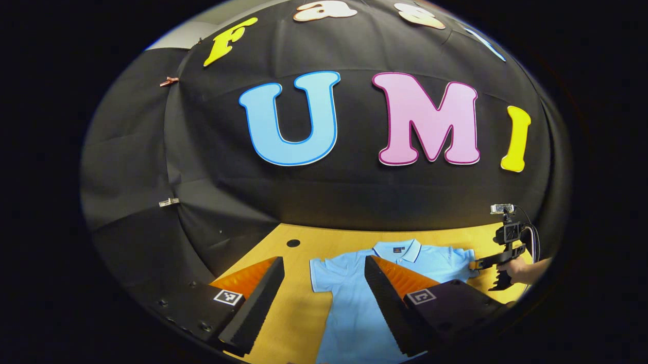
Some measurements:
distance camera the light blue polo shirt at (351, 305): From the viewpoint of this photo, the light blue polo shirt at (351, 305) is 28 centimeters away.
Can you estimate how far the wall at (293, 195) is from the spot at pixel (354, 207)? The direct distance between the spot at pixel (354, 207) and the wall at (293, 195) works out to 22 centimeters.
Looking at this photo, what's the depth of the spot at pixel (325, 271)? The distance between the camera and the spot at pixel (325, 271) comes out to 42 centimeters.
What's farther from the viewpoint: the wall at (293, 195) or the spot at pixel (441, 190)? Of the wall at (293, 195) and the spot at pixel (441, 190), the more remote from the camera is the wall at (293, 195).
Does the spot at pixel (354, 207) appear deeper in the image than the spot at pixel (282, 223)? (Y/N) N
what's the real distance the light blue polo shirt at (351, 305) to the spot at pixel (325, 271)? The direct distance between the light blue polo shirt at (351, 305) and the spot at pixel (325, 271) works out to 15 centimeters.
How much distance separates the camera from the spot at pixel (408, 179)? Seen from the camera, the spot at pixel (408, 179) lies at a depth of 44 centimeters.
